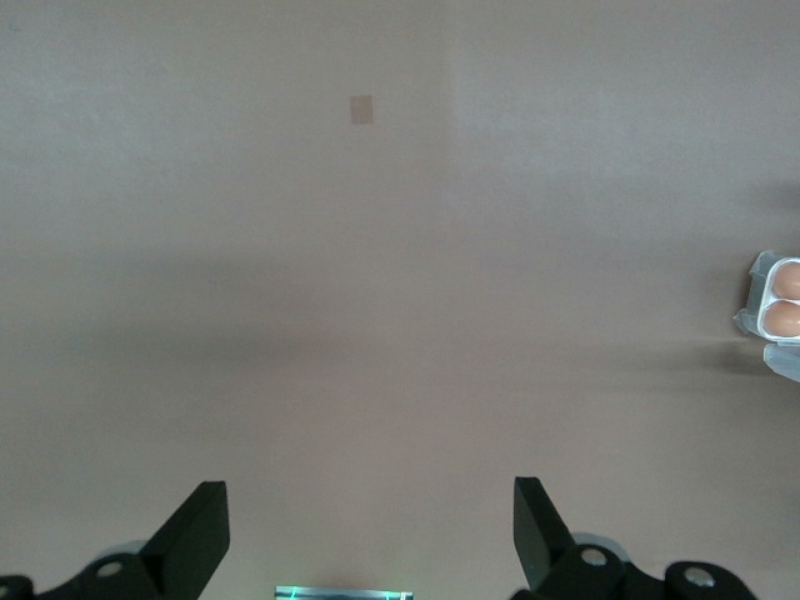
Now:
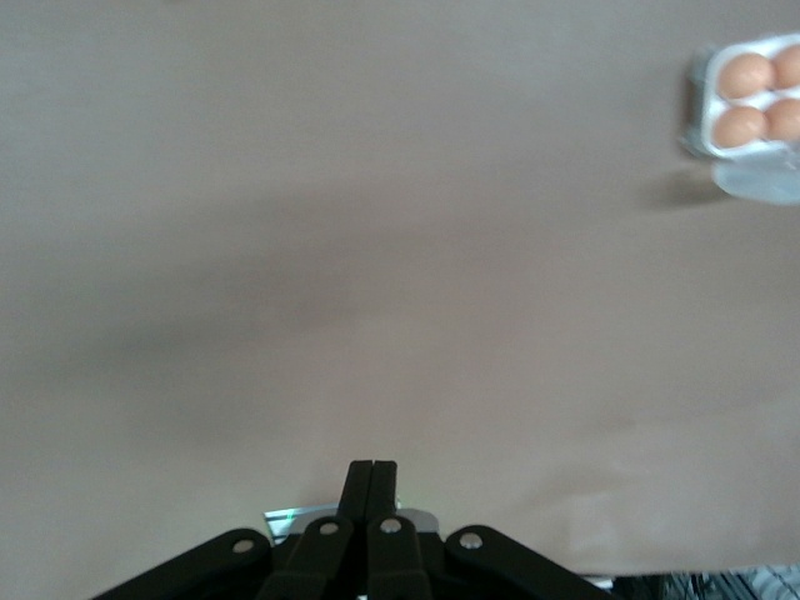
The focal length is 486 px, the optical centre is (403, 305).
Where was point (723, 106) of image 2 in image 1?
[775, 301]
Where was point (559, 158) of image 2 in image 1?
[633, 311]
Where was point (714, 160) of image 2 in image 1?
[763, 341]
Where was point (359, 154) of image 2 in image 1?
[470, 271]
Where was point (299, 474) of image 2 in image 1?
[325, 552]
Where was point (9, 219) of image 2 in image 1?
[150, 256]
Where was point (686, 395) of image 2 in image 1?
[706, 548]
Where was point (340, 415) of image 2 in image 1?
[383, 500]
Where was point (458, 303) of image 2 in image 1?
[520, 416]
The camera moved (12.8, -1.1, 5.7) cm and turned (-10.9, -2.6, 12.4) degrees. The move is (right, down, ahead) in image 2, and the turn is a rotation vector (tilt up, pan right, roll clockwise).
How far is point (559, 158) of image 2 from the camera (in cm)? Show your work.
In image 1: (633, 311)
Lens distortion: small
Without the rotation = (633, 311) rotated by (10.9, 2.6, -12.4) degrees = (652, 162)
Shift in x = 652 - 559 = 93 px
Pixels from centre = 652 - 403 = 249 px
Depth = (focal length * move right - pixels from centre * move ahead) / shift = (486 * 12.8 - 249 * 5.7) / 93 = (6220.8 - 1419.3) / 93 = 4801.5 / 93 = 51.6 cm
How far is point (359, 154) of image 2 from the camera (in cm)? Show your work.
In image 1: (470, 271)
Lens distortion: small
Without the rotation = (470, 271) rotated by (10.9, 2.6, -12.4) degrees = (476, 159)
Shift in x = 476 - 359 = 117 px
Pixels from centre = 476 - 403 = 73 px
Depth = (focal length * move right - pixels from centre * move ahead) / shift = (486 * 12.8 - 73 * 5.7) / 117 = (6220.8 - 416.1) / 117 = 5804.7 / 117 = 49.6 cm
